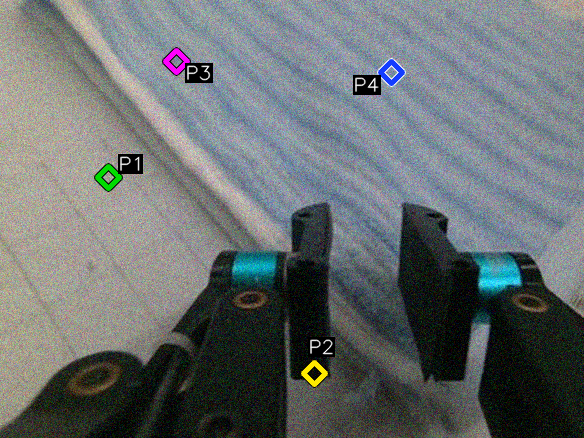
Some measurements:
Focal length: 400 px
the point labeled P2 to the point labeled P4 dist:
6in
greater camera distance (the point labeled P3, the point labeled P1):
the point labeled P3
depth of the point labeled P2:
3in
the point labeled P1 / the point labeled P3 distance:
3in
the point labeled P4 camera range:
8in
